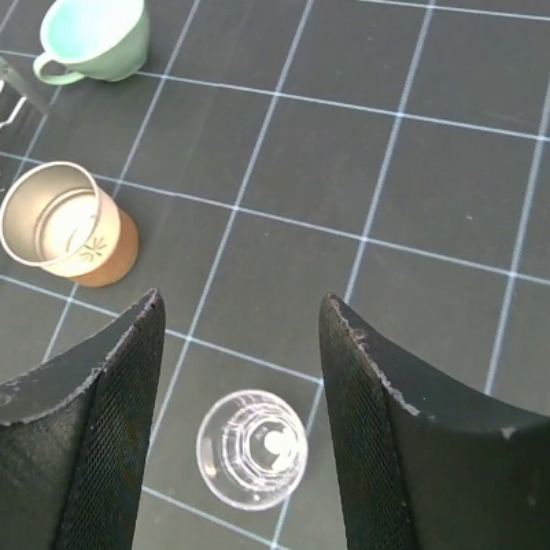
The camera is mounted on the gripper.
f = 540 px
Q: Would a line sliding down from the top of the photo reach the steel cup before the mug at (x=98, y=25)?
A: no
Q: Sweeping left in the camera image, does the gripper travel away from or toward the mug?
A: toward
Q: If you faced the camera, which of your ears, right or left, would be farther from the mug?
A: left
